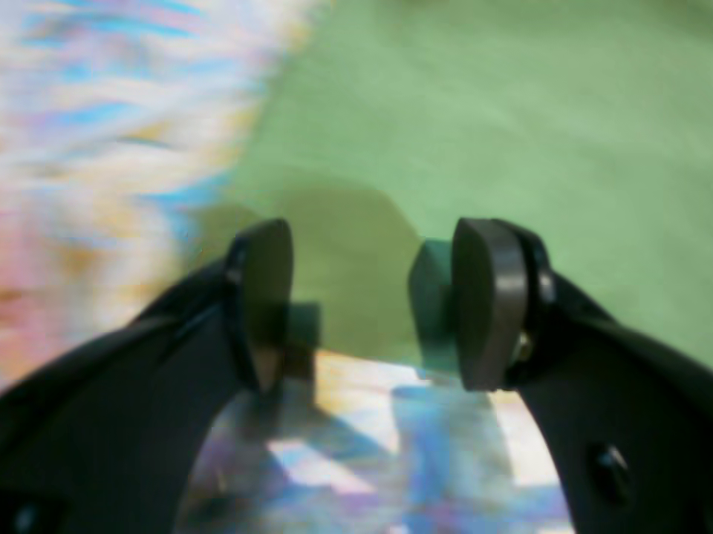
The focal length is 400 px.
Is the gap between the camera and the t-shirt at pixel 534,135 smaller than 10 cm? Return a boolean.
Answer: False
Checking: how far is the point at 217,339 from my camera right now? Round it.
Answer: 8 cm
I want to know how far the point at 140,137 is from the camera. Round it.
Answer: 15 cm
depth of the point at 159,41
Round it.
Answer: 15 cm
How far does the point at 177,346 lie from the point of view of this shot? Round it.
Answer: 7 cm
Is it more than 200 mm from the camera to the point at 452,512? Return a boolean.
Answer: False
